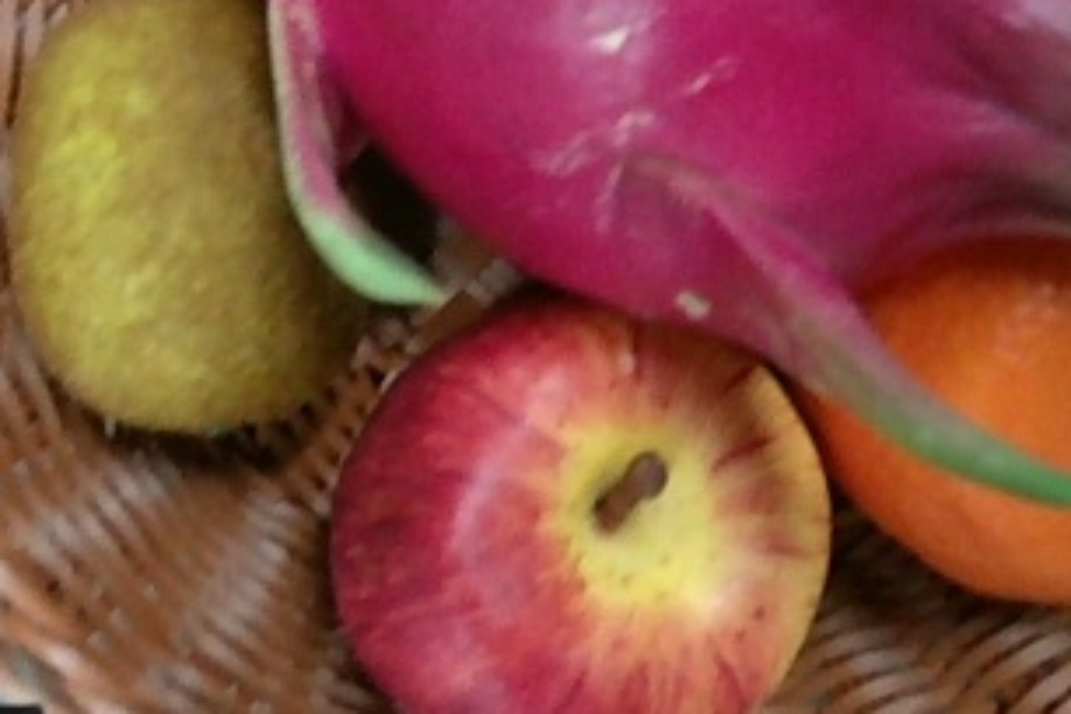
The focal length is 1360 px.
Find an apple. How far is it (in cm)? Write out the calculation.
Pixel: (582, 495)
Edge pixels: (350, 454), (802, 634)
Apparent size = √((802 - 350)² + (634 - 454)²) = 487 px
Actual size ≈ 6.7 cm
Distance = focal length × actual size / apparent size = 1360 × 6.7 / 487 = 18.7 cm
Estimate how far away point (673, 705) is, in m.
0.181
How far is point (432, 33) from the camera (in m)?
0.158
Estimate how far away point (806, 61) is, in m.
0.149
